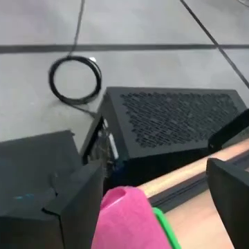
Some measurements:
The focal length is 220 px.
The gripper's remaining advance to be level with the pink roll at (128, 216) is 4cm.
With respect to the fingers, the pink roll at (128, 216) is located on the left.
